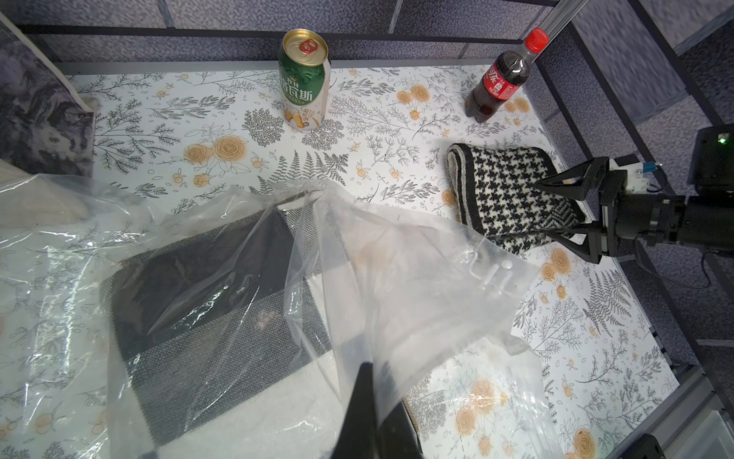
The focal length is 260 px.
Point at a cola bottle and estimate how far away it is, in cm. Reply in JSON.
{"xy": [508, 72], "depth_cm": 43.1}
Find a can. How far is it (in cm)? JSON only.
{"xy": [304, 65], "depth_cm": 30.3}
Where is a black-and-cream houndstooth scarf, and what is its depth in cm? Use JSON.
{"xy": [505, 207], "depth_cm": 41.8}
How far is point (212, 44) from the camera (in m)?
0.403
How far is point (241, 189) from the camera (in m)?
0.352
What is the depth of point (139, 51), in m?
0.377
